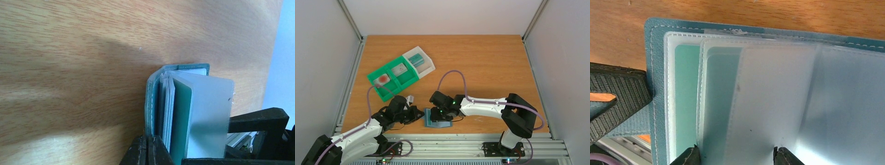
<question>What depth does the camera see the cover @ column 654, row 71 at? (in centimeters) Roughly is fine.</question>
<answer>Around 10 cm.</answer>
<question>Euclidean distance, fingertips → the teal card @ column 686, row 96? (in centimeters) Roughly is fine.</question>
<answer>Distance is 4 cm.</answer>
<question>What vertical offset, in the gripper frame, lies between the translucent sleeve leaf @ column 767, row 120 and the gripper's approach axis? (in centimeters) Roughly is fine.</question>
<answer>Jog 2 cm up.</answer>
<question>How far must I translate sideways so my jaws align with the cover @ column 654, row 71? (in centimeters) Roughly is fine.</question>
<answer>That's 4 cm to the left.</answer>
<question>Up-down offset from the TCP line to the cover @ column 654, row 71, per the wrist camera? (in centimeters) Roughly is fine.</question>
<answer>4 cm up in the tool frame.</answer>
<question>Can you see if the translucent sleeve leaf @ column 767, row 120 is left of the fingertips? Reply YES or NO.</question>
<answer>NO.</answer>
